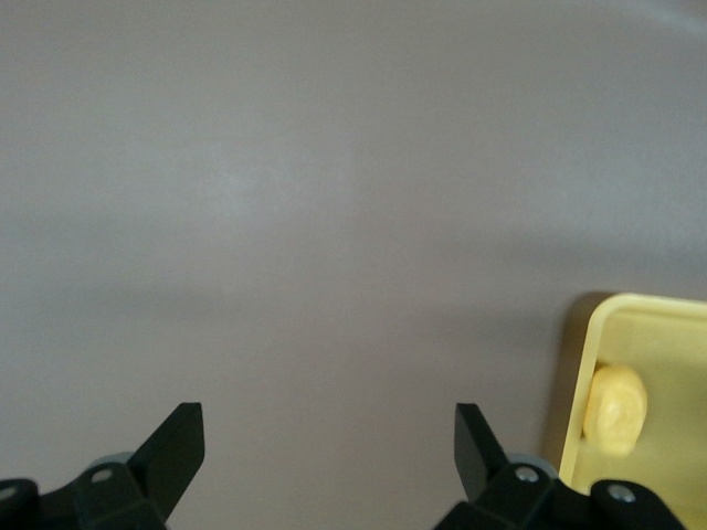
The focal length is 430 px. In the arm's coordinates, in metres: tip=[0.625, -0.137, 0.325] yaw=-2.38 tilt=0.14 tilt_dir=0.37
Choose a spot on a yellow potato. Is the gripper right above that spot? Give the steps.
Yellow potato: at (616, 407)
Where the gripper would land: (384, 314)
Offset right in the image: about 0.231 m
Offset up in the image: about -0.090 m
Image right, in the arm's axes = (cos(yaw), sin(yaw)) = (cos(-2.38), sin(-2.38)) = (-0.724, -0.690)
Image up, in the arm's axes = (-sin(yaw), cos(yaw)) = (0.690, -0.724)
Move = offset right * image right + offset up * image up = 0.231 * (-0.724, -0.690) + (-0.090) * (0.690, -0.724) = (-0.229, -0.094) m
Goal = tip + move = (0.625, -0.137) + (-0.229, -0.094) = (0.396, -0.231) m
Length of the move = sqrt((-0.229)^2 + (-0.094)^2) = 0.248 m
Lined up (within 0.02 m)? 0.248 >= 0.02, so no
